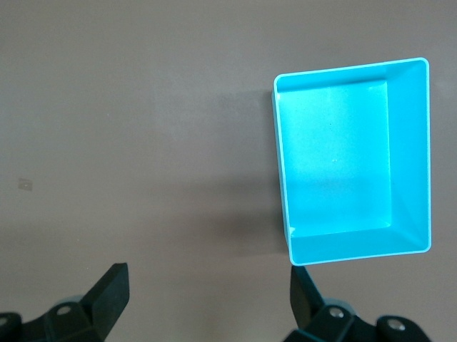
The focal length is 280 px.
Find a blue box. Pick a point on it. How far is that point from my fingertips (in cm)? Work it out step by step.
Where the fingertips would meet: at (212, 272), depth ≈ 16.4 cm
Blue box: at (353, 125), depth ≈ 53.4 cm
Ahead = object depth - fingertip depth = 53.4 - 16.4 = 37.0 cm
Right of the fingertips ≈ 24.9 cm
Down from the fingertips ≈ -15.1 cm
Total distance = sqrt(ahead^2 + right^2 + down^2) = sqrt(37.0^2 + 24.9^2 + (-15.1)^2) = 47.1 cm
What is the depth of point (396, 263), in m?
0.571
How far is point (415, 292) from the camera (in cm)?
57.8
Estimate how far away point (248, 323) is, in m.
0.593
